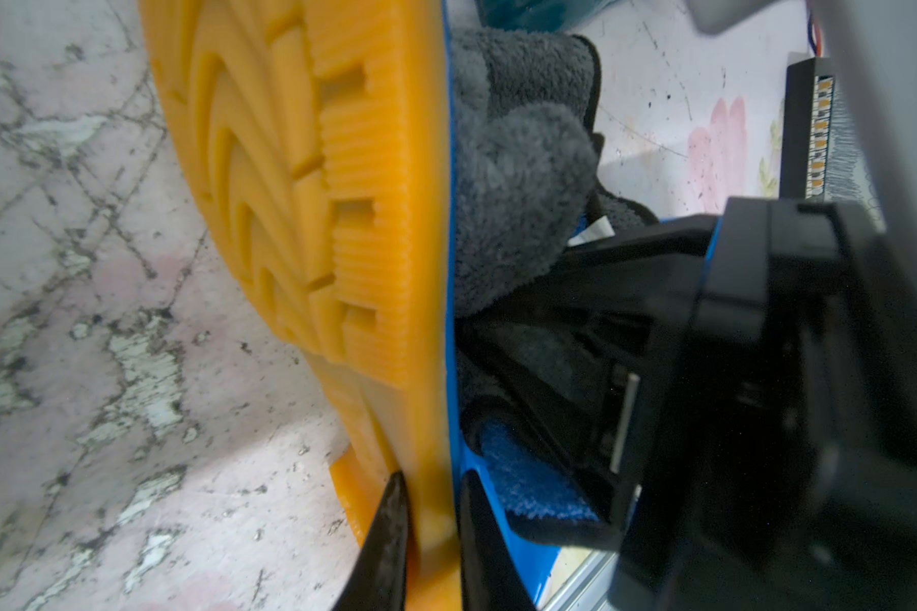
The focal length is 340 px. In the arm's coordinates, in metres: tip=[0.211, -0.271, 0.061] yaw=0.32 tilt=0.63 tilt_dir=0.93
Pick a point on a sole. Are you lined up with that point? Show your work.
Sole: at (295, 185)
Going straight down, the gripper lands at: (367, 417)
Gap right in the image ≈ -0.034 m
Gap up in the image ≈ 0.072 m
Image right, in the arm's axes = (cos(yaw), sin(yaw)) = (cos(0.32), sin(0.32)) = (0.949, 0.315)
Image up, in the arm's axes = (-sin(yaw), cos(yaw)) = (-0.315, 0.949)
Move = gap right × image right + gap up × image up = -0.034 × (0.949, 0.315) + 0.072 × (-0.315, 0.949) = (-0.055, 0.058) m
New position = tip + move = (0.211, -0.271) + (-0.055, 0.058) = (0.156, -0.213) m
Distance to move = √((-0.055)² + 0.058²) = 0.080 m
Lined up (within 0.02 m)? 0.080 ≥ 0.02, so no
